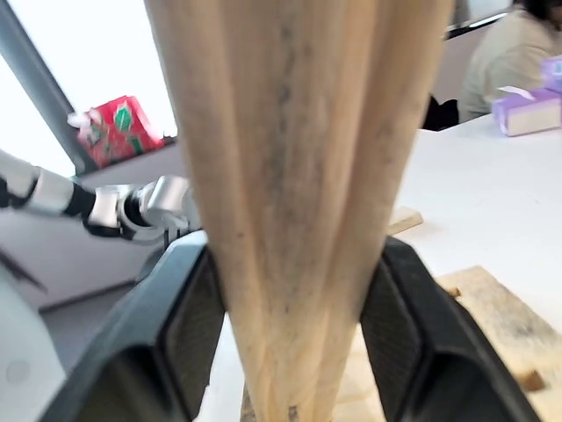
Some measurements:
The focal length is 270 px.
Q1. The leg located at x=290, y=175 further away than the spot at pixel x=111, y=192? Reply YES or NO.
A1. NO

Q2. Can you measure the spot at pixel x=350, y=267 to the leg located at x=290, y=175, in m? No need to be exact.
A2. 0.03 m

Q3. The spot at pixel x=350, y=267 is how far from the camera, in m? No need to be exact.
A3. 0.07 m

